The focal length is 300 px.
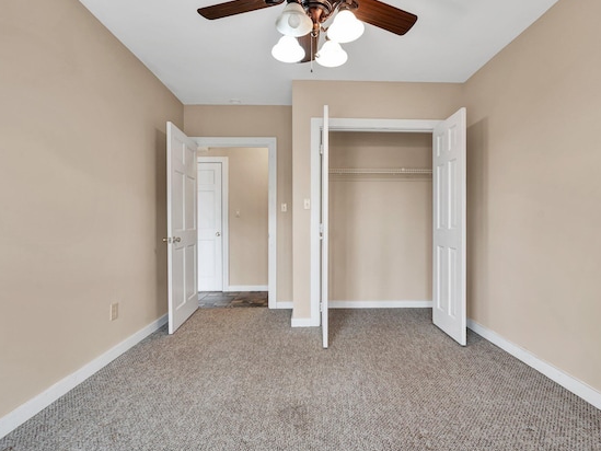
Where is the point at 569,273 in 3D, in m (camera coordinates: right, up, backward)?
(1.69, -0.30, -1.79)

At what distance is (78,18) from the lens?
81.1 inches

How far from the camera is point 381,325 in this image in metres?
3.00

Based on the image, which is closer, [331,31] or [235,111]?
[331,31]

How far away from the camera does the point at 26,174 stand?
1704 millimetres

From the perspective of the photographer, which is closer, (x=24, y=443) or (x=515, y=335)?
(x=24, y=443)

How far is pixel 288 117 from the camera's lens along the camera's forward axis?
374cm

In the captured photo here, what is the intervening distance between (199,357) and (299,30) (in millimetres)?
2324

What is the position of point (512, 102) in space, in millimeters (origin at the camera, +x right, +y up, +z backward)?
(1675, 968, -2268)

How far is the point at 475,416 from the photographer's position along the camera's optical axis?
5.15 ft

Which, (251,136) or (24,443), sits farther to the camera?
(251,136)

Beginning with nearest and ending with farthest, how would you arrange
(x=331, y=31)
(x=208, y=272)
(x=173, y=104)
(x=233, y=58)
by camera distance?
(x=331, y=31) → (x=233, y=58) → (x=173, y=104) → (x=208, y=272)

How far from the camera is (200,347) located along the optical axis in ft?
8.54

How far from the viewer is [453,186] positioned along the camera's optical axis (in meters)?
2.63

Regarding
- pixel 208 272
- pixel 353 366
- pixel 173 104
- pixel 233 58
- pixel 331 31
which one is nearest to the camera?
pixel 331 31

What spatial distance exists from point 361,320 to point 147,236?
2.28 metres

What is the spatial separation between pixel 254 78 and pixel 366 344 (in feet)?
8.91

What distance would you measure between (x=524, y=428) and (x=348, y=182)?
2.71 m

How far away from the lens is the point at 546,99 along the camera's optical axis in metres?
1.95

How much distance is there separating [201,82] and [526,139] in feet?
9.77

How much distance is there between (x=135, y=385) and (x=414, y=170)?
10.6ft

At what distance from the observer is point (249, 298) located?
433cm

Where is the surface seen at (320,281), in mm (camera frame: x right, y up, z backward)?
(214, -582, -3110)
